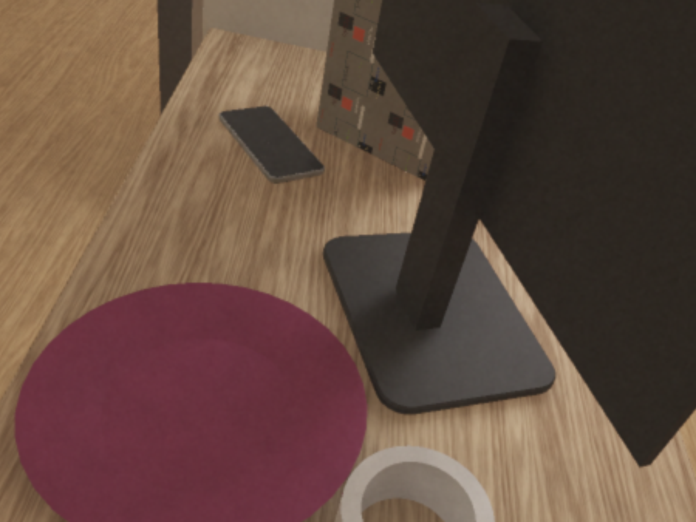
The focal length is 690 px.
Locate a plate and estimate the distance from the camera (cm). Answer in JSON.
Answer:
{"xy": [191, 419], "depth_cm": 51.6}

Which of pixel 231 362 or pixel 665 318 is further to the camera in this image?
pixel 231 362

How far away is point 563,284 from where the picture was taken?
0.443 m

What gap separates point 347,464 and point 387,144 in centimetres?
44.0

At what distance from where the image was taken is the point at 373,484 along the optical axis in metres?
0.462

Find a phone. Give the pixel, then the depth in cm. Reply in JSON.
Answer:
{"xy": [271, 144], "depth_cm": 80.9}

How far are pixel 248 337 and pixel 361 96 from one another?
1.166 ft

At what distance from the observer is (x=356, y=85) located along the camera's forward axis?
0.807 m

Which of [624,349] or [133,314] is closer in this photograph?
[624,349]

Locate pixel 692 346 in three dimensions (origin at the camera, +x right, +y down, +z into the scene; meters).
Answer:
(0.176, 0.044, 0.341)

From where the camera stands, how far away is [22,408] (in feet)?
1.594

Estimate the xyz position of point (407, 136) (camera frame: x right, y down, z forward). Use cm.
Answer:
(6.9, -14.3, 80.2)

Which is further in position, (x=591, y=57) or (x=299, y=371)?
(x=299, y=371)

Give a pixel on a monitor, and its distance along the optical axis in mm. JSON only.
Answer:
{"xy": [616, 156], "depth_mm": 389}

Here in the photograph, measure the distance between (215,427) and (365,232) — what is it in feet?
0.942

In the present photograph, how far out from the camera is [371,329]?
1.990ft

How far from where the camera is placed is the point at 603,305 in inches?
15.98

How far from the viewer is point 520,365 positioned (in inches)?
23.69

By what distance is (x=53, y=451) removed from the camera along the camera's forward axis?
0.469 m

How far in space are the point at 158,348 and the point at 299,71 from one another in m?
0.535
